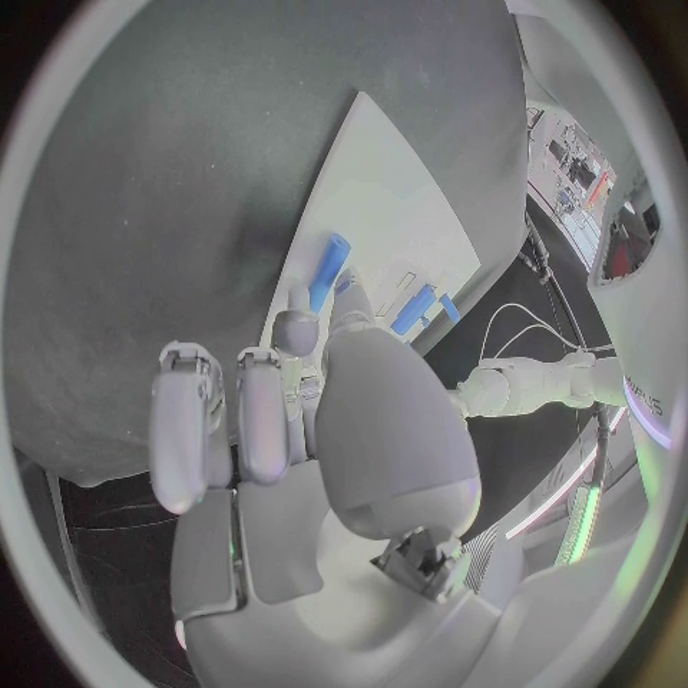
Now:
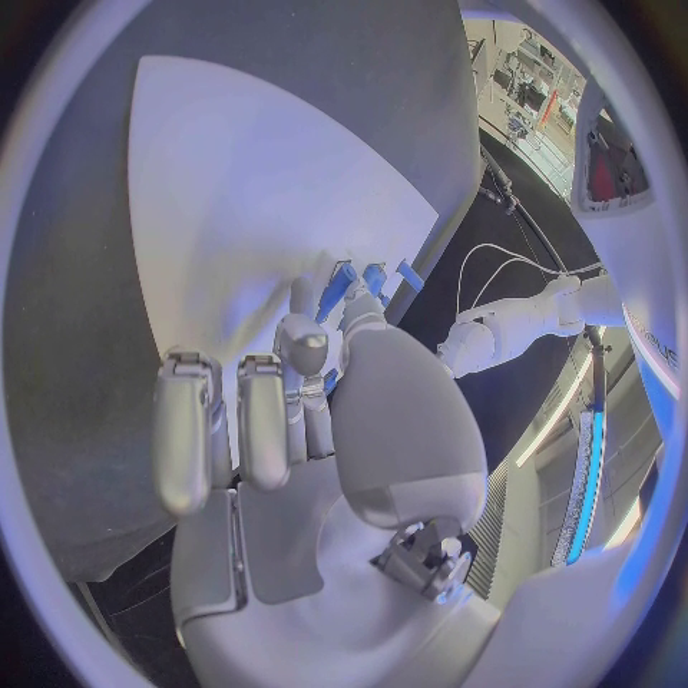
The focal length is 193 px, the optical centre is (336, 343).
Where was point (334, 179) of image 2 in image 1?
[424, 213]
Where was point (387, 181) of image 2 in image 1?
[452, 225]
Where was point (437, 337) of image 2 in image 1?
[460, 375]
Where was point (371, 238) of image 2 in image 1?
[431, 263]
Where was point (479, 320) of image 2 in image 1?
[499, 369]
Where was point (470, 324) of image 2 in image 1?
[491, 371]
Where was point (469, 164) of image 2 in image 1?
[513, 225]
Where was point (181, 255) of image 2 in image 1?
[336, 216]
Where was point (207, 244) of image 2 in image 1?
[351, 218]
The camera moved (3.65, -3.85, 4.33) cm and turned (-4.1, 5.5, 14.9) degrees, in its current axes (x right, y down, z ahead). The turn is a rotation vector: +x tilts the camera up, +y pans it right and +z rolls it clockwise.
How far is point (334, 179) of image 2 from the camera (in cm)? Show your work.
Same point in image 1: (424, 213)
Lens distortion: too large to triangulate
Depth by eye ≈ 9.7 cm
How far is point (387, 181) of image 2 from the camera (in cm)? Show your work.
Same point in image 1: (452, 225)
Lens distortion: too large to triangulate
Depth by eye ≈ 13.3 cm
